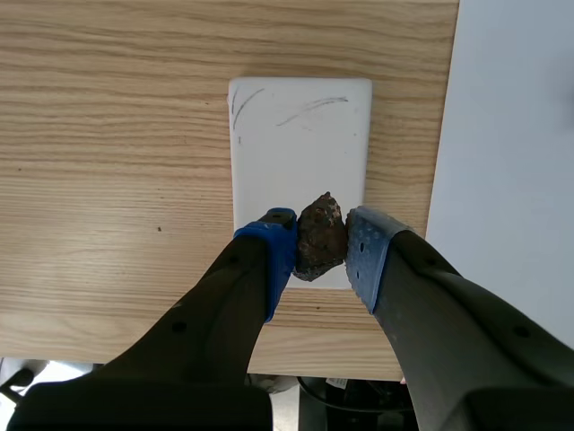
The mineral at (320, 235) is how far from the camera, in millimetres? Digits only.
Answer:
132
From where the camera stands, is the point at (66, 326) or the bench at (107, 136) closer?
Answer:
bench at (107, 136)
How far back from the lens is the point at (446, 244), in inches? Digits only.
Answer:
6.9
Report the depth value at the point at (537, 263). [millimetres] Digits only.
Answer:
178
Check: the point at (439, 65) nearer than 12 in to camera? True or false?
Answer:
True
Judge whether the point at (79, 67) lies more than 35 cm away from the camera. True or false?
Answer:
False
